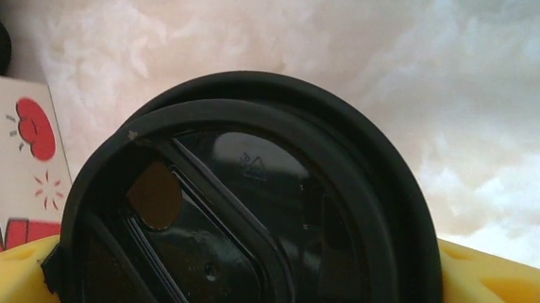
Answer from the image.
Which way in the onboard image, up or down, gets the tool pointing at the black lid at [247, 209]?
Answer: up
